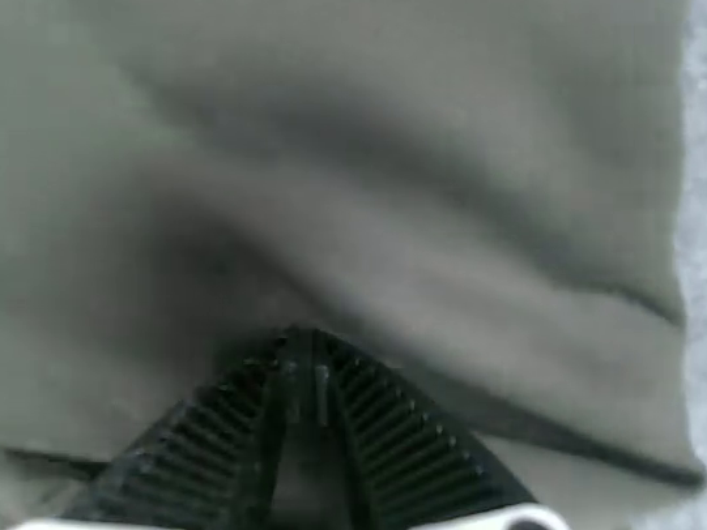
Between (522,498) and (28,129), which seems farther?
(28,129)

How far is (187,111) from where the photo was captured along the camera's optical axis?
10.7 centimetres

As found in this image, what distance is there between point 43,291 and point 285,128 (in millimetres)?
63

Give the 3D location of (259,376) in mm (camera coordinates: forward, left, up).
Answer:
(114, 18, -21)

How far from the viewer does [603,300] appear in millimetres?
120

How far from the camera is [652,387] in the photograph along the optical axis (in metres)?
0.13

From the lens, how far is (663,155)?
106mm

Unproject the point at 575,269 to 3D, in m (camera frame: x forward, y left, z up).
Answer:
(0.116, -0.043, -0.001)

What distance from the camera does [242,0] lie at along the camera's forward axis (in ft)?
0.32

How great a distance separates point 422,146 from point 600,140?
3.1 centimetres

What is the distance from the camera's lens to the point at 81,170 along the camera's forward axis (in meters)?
0.11

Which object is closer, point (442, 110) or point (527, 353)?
point (442, 110)

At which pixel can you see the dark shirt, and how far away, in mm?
(337,132), 106 mm

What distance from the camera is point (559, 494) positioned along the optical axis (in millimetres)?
135

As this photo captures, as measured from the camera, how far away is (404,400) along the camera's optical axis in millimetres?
107

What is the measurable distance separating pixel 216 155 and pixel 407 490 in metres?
0.07

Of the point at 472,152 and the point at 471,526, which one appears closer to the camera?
the point at 471,526

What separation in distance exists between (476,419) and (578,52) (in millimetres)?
78
